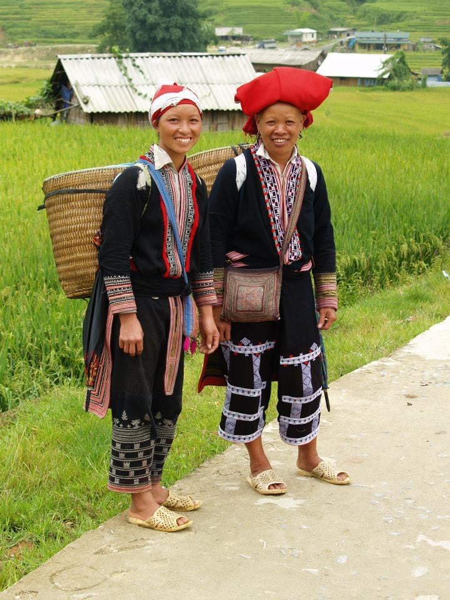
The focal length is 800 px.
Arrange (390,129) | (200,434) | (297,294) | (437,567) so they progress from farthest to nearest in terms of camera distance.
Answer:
(390,129) → (200,434) → (297,294) → (437,567)

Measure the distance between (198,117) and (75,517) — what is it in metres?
1.42

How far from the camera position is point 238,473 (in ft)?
9.87

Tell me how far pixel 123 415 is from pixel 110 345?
0.22 meters

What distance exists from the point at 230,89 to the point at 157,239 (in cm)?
2252

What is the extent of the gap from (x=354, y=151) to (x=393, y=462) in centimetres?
1109

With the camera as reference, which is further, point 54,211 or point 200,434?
point 200,434

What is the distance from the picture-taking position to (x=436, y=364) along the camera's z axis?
429 cm

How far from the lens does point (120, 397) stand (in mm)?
2467

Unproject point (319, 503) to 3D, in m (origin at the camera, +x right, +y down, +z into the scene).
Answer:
(0.33, 0.70, 2.76)

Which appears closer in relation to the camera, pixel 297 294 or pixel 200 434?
pixel 297 294

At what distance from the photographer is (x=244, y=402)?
281cm

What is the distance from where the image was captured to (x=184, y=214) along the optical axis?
2514 millimetres

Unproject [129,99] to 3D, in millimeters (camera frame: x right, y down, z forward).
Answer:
(-2743, -5746, 22766)

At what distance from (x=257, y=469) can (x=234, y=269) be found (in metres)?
0.74

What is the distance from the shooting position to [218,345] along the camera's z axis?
281 cm

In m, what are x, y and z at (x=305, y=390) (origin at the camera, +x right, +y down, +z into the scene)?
(0.29, 0.32, 2.81)

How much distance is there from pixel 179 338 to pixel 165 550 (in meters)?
0.65

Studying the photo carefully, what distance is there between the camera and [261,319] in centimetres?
270

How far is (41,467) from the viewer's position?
10.2 feet

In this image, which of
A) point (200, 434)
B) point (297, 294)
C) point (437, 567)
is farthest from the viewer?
point (200, 434)

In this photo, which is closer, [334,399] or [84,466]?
[84,466]

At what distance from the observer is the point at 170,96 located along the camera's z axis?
243cm
